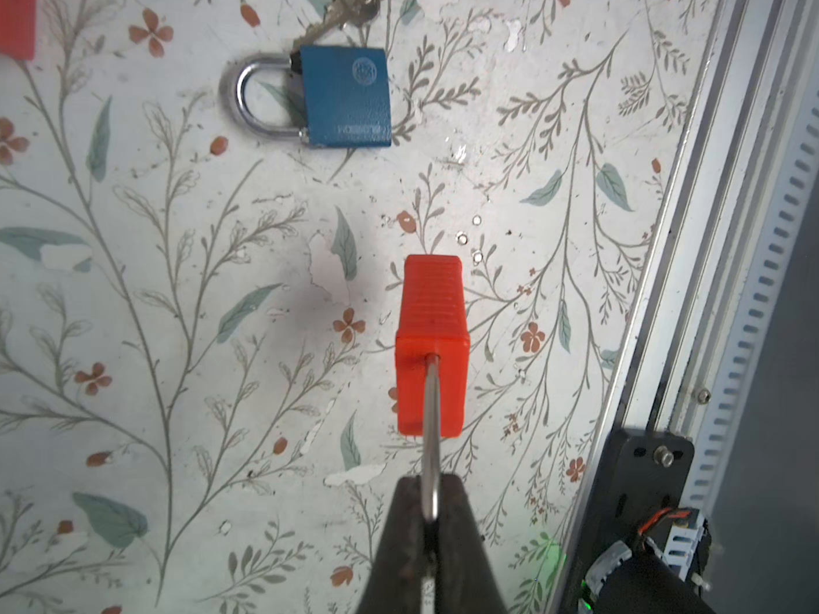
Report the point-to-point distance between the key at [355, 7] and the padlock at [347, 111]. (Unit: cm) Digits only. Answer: 4.5
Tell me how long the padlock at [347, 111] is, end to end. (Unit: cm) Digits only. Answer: 6.2
